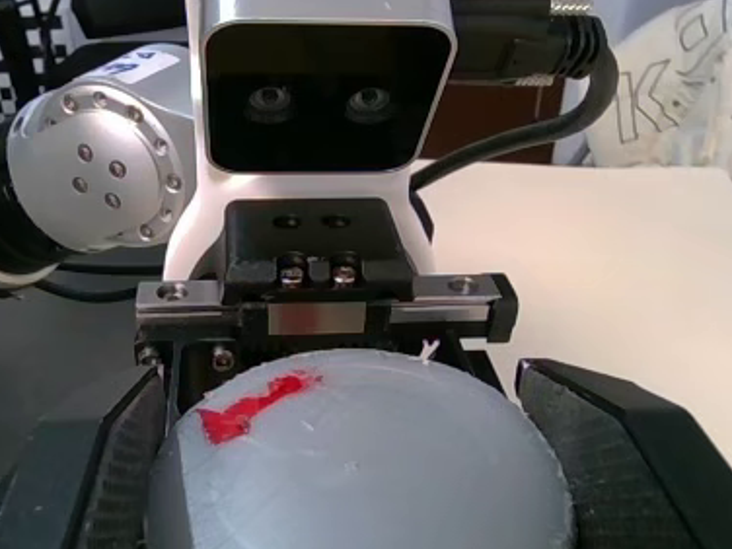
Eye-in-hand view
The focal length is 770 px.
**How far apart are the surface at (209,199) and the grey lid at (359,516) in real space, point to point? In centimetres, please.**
around 10.6 cm

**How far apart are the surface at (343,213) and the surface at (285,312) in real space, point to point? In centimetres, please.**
around 3.0 cm

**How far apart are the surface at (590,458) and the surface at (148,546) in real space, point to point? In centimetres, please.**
around 4.7 cm

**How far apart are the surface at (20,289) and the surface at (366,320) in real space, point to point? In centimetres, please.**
around 21.6 cm

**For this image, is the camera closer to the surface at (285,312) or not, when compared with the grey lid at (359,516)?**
no

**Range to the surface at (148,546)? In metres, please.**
around 0.077 m

